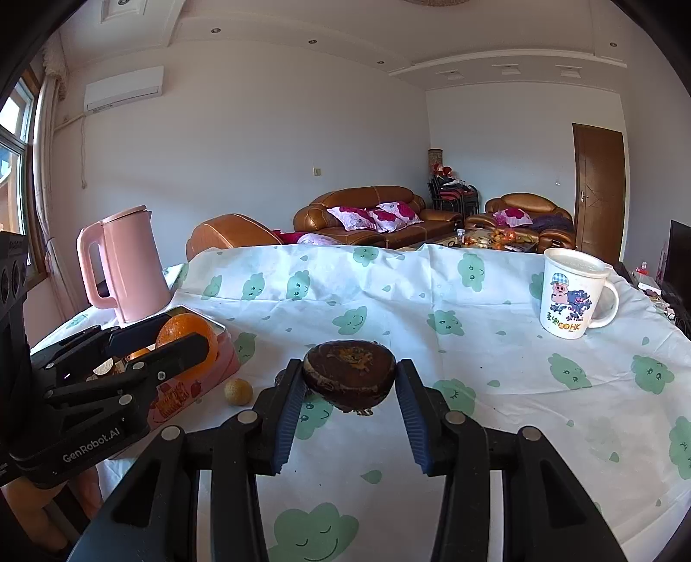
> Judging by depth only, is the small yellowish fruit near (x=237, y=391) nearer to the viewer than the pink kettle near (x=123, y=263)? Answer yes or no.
Yes.
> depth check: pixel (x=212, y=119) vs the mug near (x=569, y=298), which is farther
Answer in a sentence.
The more distant is pixel (x=212, y=119).
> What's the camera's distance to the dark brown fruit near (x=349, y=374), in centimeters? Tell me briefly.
Maybe 10.6 centimeters.
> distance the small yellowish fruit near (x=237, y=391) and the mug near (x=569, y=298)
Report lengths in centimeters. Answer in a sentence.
It's about 37.2 centimeters.
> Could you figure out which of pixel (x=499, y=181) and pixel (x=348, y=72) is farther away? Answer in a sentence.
It's pixel (x=499, y=181).
